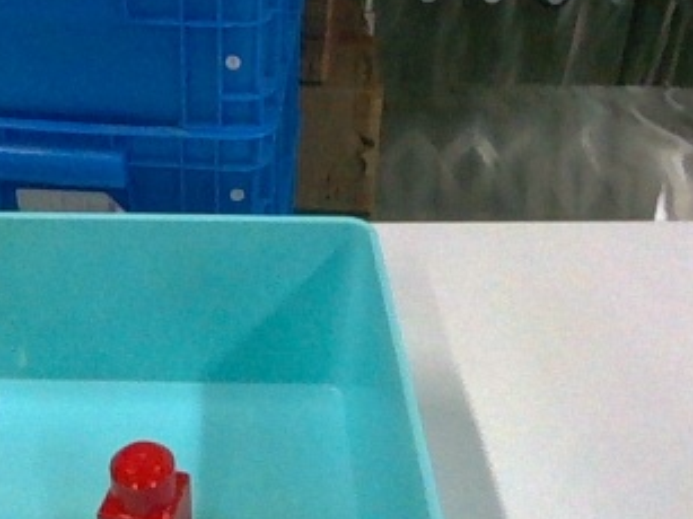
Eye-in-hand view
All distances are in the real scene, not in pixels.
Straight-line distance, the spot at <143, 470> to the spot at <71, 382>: 14 cm.
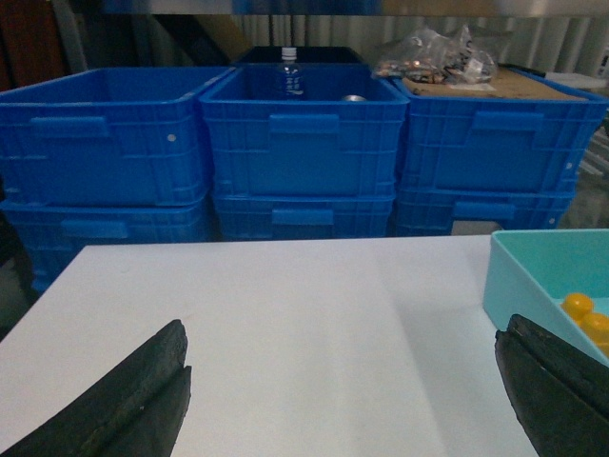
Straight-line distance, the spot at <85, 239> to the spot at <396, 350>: 52 cm.
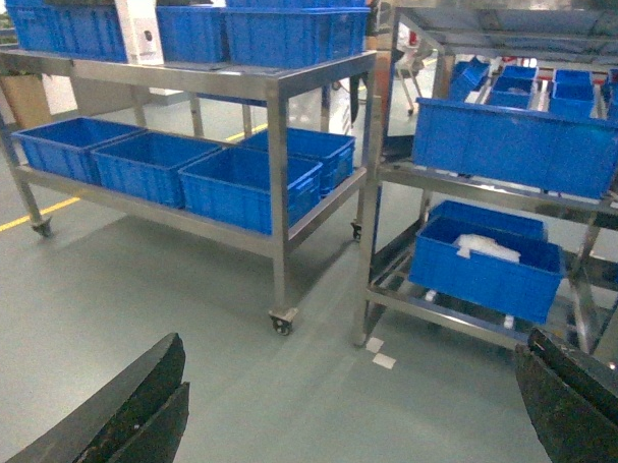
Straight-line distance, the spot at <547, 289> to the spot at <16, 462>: 131 cm.
